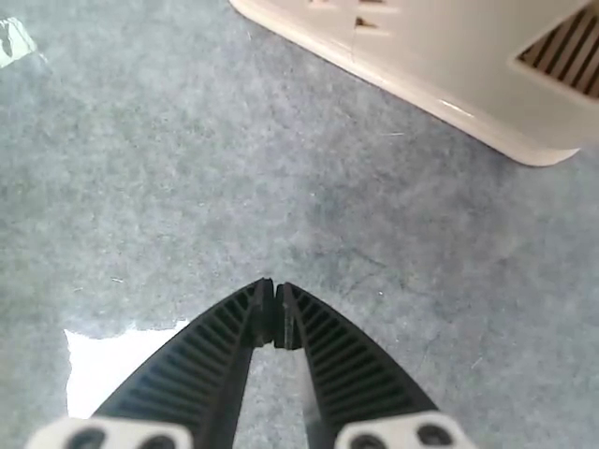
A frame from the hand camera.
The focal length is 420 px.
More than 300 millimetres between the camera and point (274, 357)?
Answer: no
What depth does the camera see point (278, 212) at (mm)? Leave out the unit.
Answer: 158
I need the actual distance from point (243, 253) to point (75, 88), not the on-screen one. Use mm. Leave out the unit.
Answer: 88
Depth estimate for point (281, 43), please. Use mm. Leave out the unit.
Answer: 154
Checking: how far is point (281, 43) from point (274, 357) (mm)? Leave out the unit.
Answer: 117
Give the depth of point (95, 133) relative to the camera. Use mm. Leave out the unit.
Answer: 159
